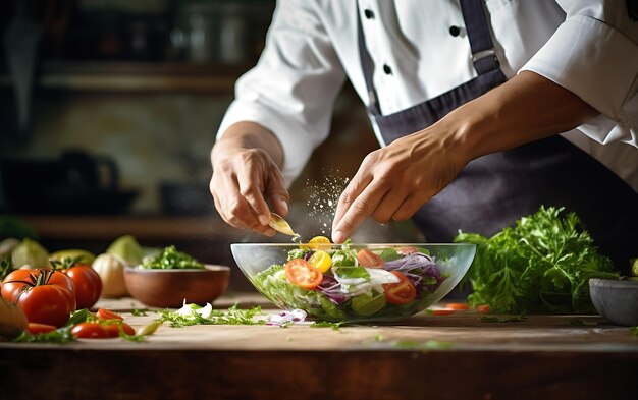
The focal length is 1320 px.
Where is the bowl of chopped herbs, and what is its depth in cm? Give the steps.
Position in the image: (175, 280)
Edge pixels: (124, 280), (228, 280)
Span in pixels = 228 - 124 = 104 px
Real span ≈ 13.6 cm
Depth = focal length * real span / span in pixels = 1320 * 13.6 / 104 = 172.6 cm
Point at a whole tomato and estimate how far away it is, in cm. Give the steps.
Position in the image: (44, 296)
Edge pixels: (3, 281), (74, 307)
Span in pixels = sqrt((74 - 3)^2 + (307 - 281)^2) = 76 px
Real span ≈ 8.3 cm
Depth = focal length * real span / span in pixels = 1320 * 8.3 / 76 = 144.2 cm
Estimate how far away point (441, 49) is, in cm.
179.7
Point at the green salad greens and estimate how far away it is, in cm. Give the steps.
Position in the image: (536, 265)
Edge pixels: (467, 275), (609, 261)
Span in pixels = sqrt((609 - 467)^2 + (275 - 261)^2) = 143 px
Real span ≈ 17.6 cm
Depth = focal length * real span / span in pixels = 1320 * 17.6 / 143 = 162.5 cm
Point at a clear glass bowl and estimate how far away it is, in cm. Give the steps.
Position in the image: (355, 280)
Edge pixels: (243, 272), (461, 278)
Span in pixels = sqrt((461 - 243)^2 + (278 - 272)^2) = 218 px
Real span ≈ 24.3 cm
Depth = focal length * real span / span in pixels = 1320 * 24.3 / 218 = 147.1 cm
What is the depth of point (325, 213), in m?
1.646
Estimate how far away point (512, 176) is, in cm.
181.6
